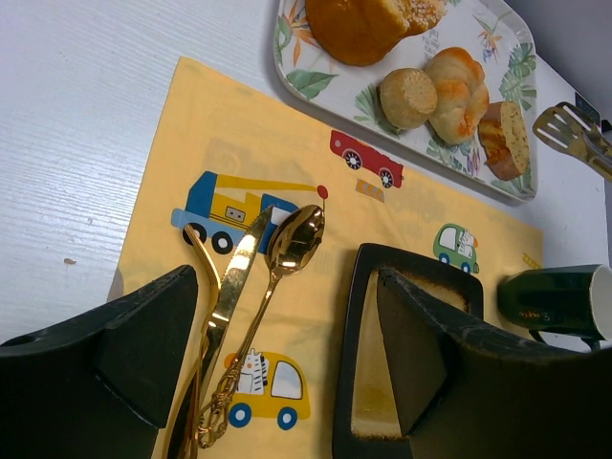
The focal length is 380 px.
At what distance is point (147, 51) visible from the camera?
29.0cm

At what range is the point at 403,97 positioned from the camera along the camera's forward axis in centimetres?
37.6

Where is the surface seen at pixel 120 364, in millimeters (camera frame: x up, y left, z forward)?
(-30, 41, 85)

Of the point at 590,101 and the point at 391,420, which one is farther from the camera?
the point at 590,101

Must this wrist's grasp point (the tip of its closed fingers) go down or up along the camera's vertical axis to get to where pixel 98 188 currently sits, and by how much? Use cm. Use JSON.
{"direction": "up", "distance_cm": 4.8}

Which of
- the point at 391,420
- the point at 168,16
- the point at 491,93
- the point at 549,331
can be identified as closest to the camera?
the point at 168,16

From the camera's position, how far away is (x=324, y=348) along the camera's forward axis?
0.338 m

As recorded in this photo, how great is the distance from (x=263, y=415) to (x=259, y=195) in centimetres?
18.1

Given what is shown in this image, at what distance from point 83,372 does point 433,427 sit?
7.7cm

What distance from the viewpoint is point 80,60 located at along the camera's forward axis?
26.4 centimetres

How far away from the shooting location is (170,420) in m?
0.265

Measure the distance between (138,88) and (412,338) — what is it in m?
0.274

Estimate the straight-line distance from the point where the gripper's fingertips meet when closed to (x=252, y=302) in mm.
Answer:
166

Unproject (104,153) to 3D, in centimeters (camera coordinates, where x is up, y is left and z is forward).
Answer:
(5.7, 13.8, 26.5)

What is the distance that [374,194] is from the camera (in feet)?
1.292

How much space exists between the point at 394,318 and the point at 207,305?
0.646 feet

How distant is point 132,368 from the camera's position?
91mm

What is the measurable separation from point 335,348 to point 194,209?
176 mm

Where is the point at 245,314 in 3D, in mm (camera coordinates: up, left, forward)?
(-65, 43, 303)

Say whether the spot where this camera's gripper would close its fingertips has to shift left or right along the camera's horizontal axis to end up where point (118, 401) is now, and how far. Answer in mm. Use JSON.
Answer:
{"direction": "left", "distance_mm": 36}

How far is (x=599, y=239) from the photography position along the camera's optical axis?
684 millimetres

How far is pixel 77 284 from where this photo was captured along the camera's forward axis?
0.808 ft

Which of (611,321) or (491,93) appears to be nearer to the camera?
(611,321)

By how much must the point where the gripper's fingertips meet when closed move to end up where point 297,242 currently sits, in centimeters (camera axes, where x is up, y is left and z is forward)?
(0.9, -0.5, 16.0)

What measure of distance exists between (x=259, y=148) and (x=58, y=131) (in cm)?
15.0

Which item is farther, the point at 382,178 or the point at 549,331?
the point at 549,331

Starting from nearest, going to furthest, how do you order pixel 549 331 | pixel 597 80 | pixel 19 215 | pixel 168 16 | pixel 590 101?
1. pixel 19 215
2. pixel 168 16
3. pixel 549 331
4. pixel 597 80
5. pixel 590 101
